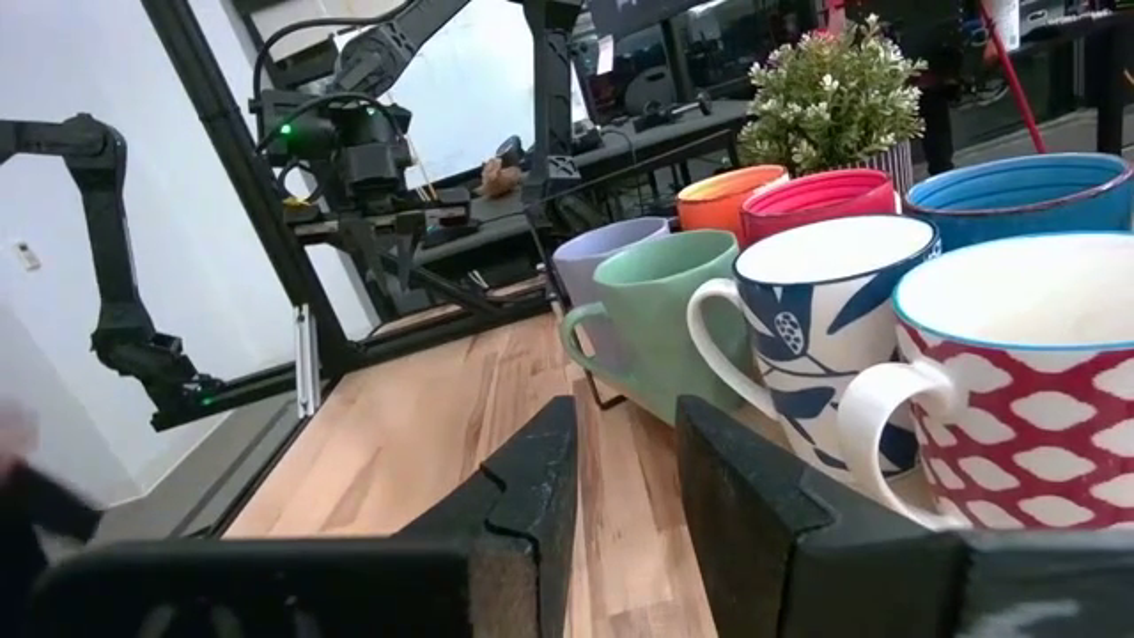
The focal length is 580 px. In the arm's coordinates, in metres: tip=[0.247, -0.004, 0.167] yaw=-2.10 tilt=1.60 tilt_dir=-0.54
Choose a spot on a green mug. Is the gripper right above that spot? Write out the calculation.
Green mug: at (665, 319)
Where the gripper would land: below the picture
Gap right in the picture: about 0.023 m
Gap up in the picture: about 0.204 m
Picture right, in the arm's axes = (cos(yaw), sin(yaw)) = (cos(-2.10), sin(-2.10)) = (-0.505, -0.863)
Picture up, in the arm's axes = (-sin(yaw), cos(yaw)) = (0.863, -0.505)
Move = gap right * picture right + gap up * picture up = 0.023 * (-0.505, -0.863) + 0.204 * (0.863, -0.505) = (0.164, -0.123) m
Goal = tip + move = (0.247, -0.004) + (0.164, -0.123) = (0.411, -0.127) m
Length of the move = sqrt(0.164^2 + (-0.123)^2) = 0.205 m
Lined up (within 0.02 m)? 0.205 >= 0.02, so no
